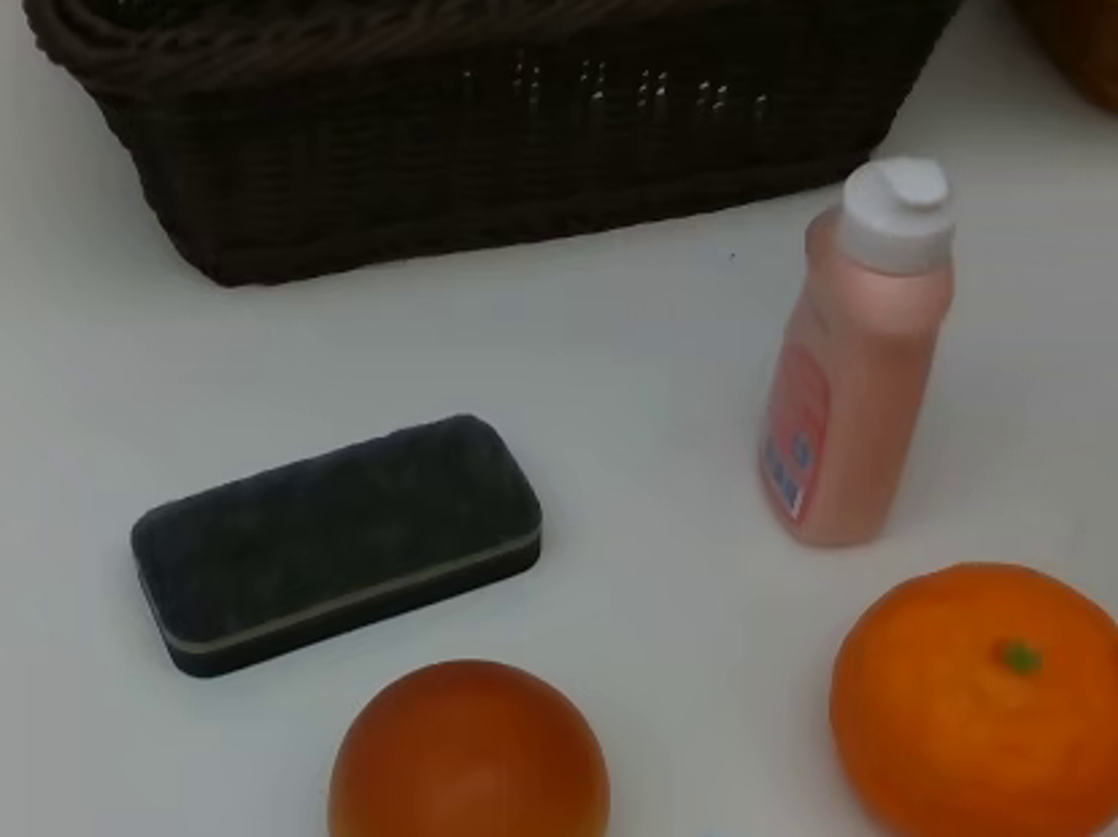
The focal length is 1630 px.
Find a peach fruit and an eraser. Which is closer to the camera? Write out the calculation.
Peach fruit: pixel (465, 795), depth ~ 33.8 cm
Eraser: pixel (336, 541), depth ~ 41.9 cm
Depths: 33.8 < 41.9
Answer: peach fruit
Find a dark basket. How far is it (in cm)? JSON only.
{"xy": [492, 133], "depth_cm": 47.2}
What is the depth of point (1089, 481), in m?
0.46
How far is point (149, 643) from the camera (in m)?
0.42
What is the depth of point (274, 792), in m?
0.39
